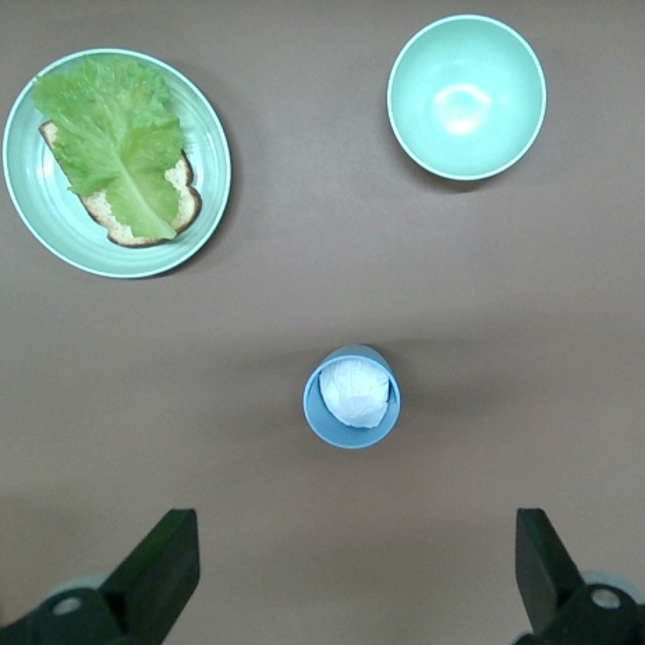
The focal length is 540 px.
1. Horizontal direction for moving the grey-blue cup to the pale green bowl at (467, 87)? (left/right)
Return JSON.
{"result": "right"}
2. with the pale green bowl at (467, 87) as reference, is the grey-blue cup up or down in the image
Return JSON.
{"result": "down"}
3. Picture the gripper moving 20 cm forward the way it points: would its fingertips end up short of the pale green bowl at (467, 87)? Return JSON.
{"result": true}
